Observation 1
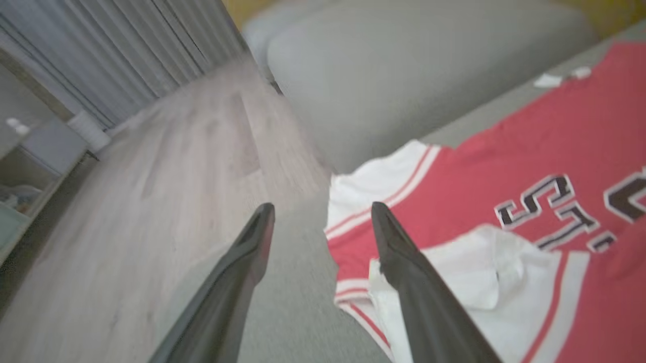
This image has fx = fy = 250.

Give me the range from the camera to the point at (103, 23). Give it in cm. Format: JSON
{"estimate_cm": 244.9}
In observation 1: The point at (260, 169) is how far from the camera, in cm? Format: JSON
{"estimate_cm": 111.2}
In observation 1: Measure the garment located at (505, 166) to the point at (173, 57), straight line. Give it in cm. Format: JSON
{"estimate_cm": 361.2}
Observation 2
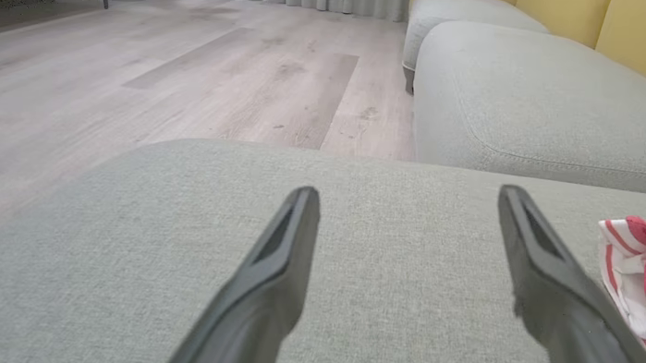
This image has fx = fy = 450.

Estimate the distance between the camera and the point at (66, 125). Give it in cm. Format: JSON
{"estimate_cm": 134.6}
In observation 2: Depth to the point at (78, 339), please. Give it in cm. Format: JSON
{"estimate_cm": 23.8}
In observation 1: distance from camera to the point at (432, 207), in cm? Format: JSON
{"estimate_cm": 23.0}
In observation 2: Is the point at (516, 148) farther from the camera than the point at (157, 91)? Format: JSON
{"estimate": false}
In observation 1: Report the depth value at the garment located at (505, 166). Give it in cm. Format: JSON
{"estimate_cm": 23.0}
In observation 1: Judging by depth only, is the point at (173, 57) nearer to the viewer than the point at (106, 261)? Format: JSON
{"estimate": false}
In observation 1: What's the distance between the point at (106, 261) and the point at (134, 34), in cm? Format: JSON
{"estimate_cm": 278.0}
